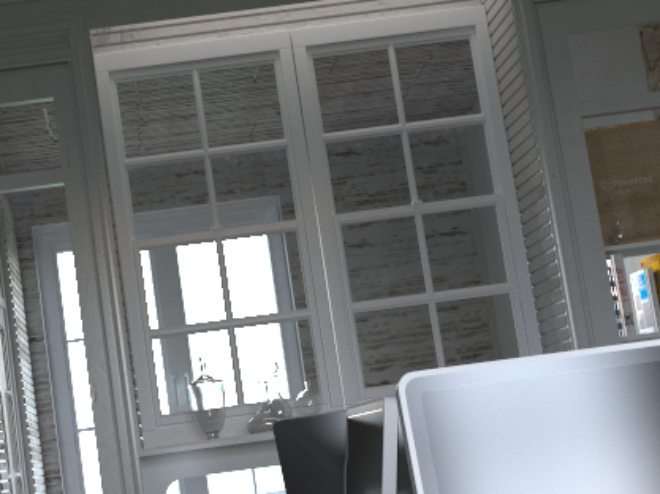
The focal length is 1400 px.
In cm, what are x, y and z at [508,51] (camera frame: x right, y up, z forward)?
(63, 69, 510)

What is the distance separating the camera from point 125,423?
181 inches

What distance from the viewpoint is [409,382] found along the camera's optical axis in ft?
4.78

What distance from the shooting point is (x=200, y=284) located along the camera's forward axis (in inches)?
199

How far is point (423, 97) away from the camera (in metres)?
5.27

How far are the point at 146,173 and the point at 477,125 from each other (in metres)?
1.23

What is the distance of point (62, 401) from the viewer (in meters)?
8.40

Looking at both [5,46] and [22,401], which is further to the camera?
[22,401]

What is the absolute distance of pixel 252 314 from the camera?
5.07 m

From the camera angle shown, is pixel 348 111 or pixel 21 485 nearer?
pixel 348 111

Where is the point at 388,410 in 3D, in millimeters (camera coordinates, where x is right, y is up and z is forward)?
(95, -273, 2355)

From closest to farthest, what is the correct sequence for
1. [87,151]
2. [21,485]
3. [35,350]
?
1. [87,151]
2. [21,485]
3. [35,350]

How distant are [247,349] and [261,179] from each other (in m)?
0.62

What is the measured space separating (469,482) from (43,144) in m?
3.56

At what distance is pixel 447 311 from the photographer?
516 cm

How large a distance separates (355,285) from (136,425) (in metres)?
1.00

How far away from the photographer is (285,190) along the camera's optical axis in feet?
16.9

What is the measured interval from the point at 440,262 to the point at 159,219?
3.41ft

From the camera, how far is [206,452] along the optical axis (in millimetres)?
4813

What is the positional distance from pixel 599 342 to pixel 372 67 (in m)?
1.31

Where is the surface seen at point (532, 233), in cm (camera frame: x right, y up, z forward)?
(71, 5, 512)

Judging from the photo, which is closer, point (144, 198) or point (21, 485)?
point (144, 198)

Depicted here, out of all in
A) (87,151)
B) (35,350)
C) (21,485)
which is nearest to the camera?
(87,151)
